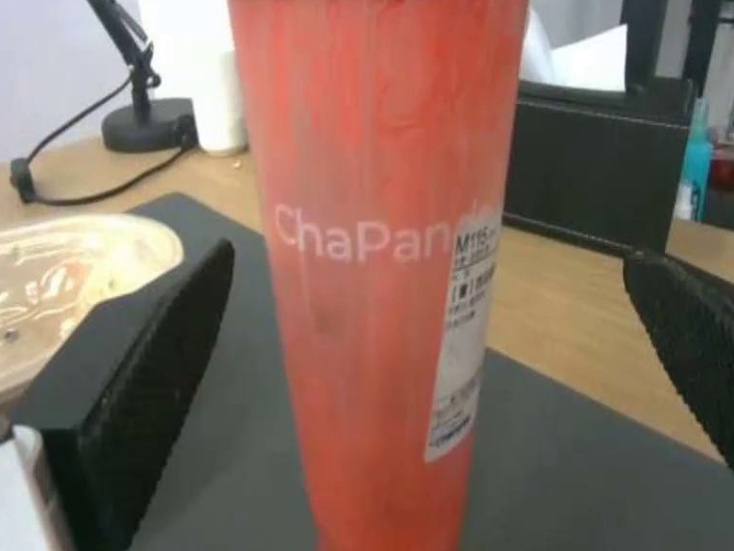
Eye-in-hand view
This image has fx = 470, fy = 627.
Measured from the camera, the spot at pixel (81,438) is 69 mm away.
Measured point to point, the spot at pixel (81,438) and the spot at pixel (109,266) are 247 mm apart.
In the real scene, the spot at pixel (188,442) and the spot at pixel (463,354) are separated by 180 mm, point to point.
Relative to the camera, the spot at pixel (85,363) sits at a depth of 79 mm.
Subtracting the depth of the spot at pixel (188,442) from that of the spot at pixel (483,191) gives -139 mm.
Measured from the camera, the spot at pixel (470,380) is 143 mm away.
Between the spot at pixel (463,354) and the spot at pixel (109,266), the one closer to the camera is the spot at pixel (463,354).
